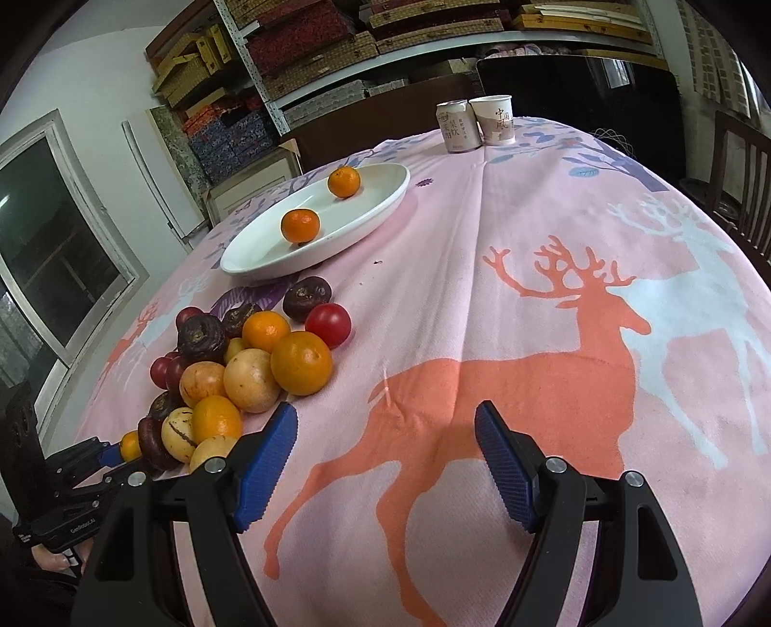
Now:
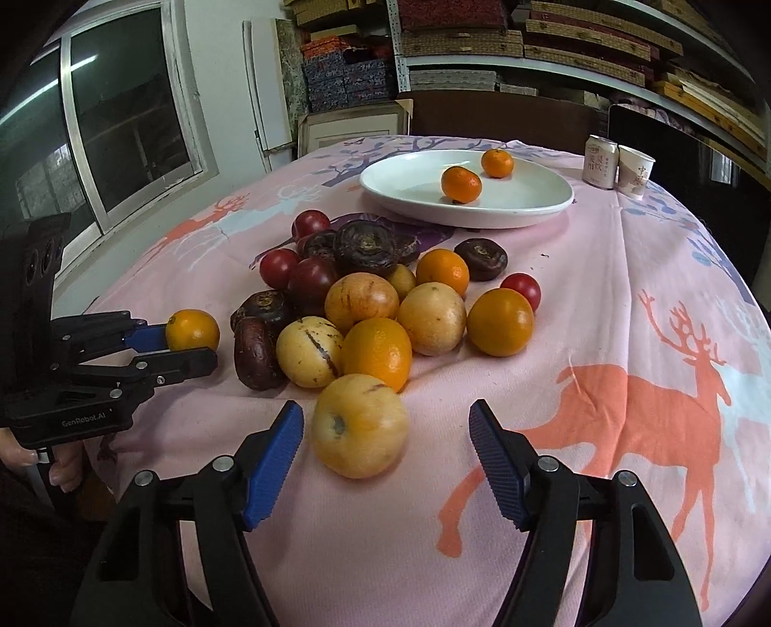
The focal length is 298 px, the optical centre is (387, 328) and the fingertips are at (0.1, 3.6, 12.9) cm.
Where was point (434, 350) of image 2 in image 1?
[258, 408]
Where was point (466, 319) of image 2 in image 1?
[272, 372]
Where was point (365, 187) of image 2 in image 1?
[220, 268]
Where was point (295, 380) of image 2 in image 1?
[179, 459]
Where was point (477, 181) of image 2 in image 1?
[311, 215]
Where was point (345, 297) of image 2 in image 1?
[183, 390]
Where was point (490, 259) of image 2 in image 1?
[309, 298]
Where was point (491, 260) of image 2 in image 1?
[310, 298]
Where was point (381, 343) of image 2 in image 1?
[211, 417]
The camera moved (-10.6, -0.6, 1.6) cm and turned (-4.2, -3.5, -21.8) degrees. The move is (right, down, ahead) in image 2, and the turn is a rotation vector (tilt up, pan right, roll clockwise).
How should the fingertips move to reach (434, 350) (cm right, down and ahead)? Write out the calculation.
Same point in image 1: (258, 408)
Lens distortion: too large to triangulate
Depth by eye: about 15.8 cm
Right of the camera = (x - centre x) * depth / focal length = (434 - 387) * 15.8 / 298 = 2.5 cm
Down from the camera = (y - centre y) * depth / focal length = (350 - 328) * 15.8 / 298 = 1.2 cm
Offset = (right, down, depth) - fingertips = (2.5, 1.2, 15.8) - (0.1, 3.6, 12.9) = (2.4, -2.4, 2.9) cm
Between the fingers? no
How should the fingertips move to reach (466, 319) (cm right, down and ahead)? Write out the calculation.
Same point in image 1: (272, 372)
Lens distortion: small
Corrected for the turn = (272, 372) rotated by (4.2, 3.5, 21.8) degrees = (289, 308)
Shift in x = 289 - 466 = -177 px
Pixels from centre = 289 - 387 = -98 px
Depth = (focal length * move right - pixels from centre * move ahead) / shift = (298 * (-10.6) - (-98) * 1.6) / (-177) = (-3158.8 - (-156.8)) / (-177) = -3002 / (-177) = 17.0 cm
Right of the camera: about 4.6 cm
Down from the camera: about -0.6 cm
Offset = (right, down, depth) - fingertips = (4.6, -0.6, 17.0) - (0.1, 3.6, 12.9) = (4.5, -4.2, 4.1) cm
Between the fingers? no
